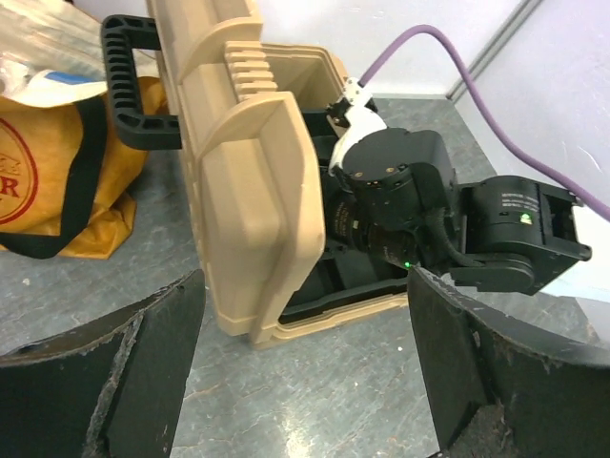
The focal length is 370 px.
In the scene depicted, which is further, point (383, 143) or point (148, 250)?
point (148, 250)

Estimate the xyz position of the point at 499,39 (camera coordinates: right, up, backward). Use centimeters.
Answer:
(45.3, 45.6, -88.5)

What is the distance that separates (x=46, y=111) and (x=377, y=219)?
36.7 centimetres

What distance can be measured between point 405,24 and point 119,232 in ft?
2.251

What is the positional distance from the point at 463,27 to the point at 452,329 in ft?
3.055

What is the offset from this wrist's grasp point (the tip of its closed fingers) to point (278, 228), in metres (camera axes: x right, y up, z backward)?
(-0.012, 0.020, -0.019)

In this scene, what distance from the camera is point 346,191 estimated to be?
13.60 inches

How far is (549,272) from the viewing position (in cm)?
26.0

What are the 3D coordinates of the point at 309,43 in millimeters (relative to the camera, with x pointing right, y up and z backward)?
(-3, 372, -740)

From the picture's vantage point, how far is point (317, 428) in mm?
500

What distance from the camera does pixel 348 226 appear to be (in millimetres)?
334

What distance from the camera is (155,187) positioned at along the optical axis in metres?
0.594

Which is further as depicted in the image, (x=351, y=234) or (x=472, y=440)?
(x=351, y=234)

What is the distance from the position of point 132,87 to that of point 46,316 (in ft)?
1.093

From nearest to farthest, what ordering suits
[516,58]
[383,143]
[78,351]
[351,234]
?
[78,351], [383,143], [351,234], [516,58]

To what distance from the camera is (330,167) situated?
1.138 ft

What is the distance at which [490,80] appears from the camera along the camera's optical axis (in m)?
0.944

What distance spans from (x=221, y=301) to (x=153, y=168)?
0.420m

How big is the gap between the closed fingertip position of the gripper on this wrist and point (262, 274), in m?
0.057

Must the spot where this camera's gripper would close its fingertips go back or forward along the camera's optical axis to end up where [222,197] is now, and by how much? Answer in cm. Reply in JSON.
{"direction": "forward", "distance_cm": 2.5}

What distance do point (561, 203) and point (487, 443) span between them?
24.5 centimetres

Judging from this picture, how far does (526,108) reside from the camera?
0.869m

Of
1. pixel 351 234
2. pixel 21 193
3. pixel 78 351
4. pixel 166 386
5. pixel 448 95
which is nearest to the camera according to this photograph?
pixel 78 351

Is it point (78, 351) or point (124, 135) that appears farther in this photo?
point (124, 135)

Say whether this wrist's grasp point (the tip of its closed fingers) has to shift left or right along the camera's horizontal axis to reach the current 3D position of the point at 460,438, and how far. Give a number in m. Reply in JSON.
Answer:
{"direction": "right", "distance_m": 0.042}

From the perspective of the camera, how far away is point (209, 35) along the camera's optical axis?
0.624 feet

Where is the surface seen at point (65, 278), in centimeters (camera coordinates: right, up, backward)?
(-32.5, -6.4, -48.9)
